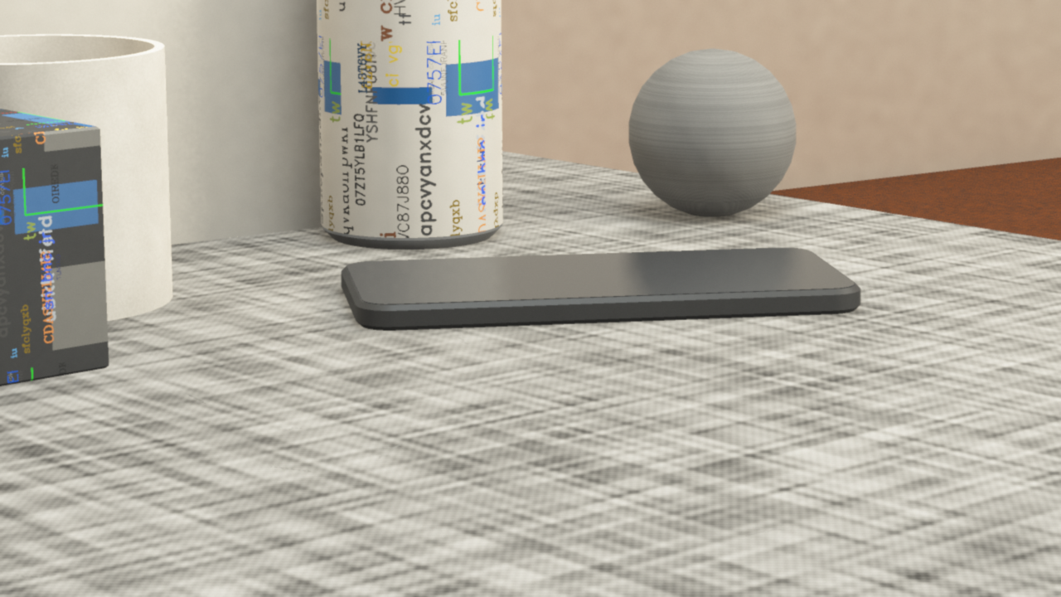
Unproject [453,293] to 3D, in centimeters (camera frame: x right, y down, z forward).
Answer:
(-2.4, -0.1, 85.7)

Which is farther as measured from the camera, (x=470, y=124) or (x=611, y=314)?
(x=470, y=124)

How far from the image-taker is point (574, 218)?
1.042 m

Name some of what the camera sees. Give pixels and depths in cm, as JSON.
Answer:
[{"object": "phone", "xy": [594, 288], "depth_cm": 86.3}]

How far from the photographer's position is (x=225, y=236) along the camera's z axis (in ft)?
3.295

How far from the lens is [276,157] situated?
101.1cm

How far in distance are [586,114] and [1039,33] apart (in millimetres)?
1087

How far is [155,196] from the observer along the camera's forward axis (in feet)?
2.864

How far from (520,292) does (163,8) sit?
199mm

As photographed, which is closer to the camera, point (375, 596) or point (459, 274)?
point (375, 596)

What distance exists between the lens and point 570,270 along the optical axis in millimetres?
893

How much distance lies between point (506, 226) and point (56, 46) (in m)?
0.191

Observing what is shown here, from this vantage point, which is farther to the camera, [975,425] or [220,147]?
[220,147]

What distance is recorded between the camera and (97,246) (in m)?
0.786

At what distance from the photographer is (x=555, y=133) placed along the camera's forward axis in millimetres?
4863

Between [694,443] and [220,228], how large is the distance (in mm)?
341

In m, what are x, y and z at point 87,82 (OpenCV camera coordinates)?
(-0.135, -0.066, 0.843)

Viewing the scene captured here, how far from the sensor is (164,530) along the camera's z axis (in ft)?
2.065
